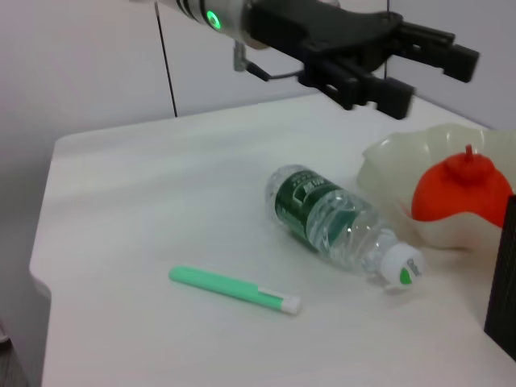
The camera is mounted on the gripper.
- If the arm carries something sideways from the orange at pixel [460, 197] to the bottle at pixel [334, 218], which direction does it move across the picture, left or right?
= left
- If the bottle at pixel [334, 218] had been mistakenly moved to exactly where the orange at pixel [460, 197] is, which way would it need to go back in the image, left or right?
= left
